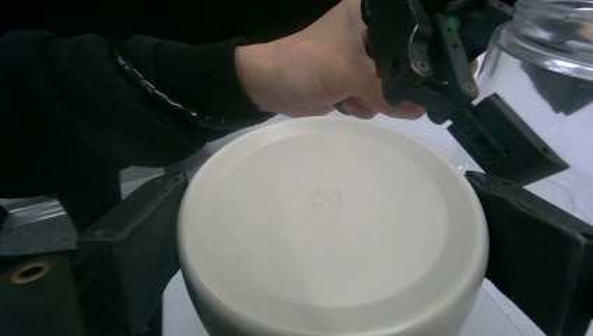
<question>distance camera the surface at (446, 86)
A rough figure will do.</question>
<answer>13 centimeters</answer>
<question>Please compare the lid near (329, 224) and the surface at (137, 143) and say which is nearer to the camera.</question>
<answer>the lid near (329, 224)</answer>
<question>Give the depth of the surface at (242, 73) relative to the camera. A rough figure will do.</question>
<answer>22 centimeters</answer>
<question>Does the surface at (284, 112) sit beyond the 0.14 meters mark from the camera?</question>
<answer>yes</answer>
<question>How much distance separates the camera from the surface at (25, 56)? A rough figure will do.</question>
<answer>21 centimeters</answer>
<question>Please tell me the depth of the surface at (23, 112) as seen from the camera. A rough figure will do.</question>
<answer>22 centimeters</answer>
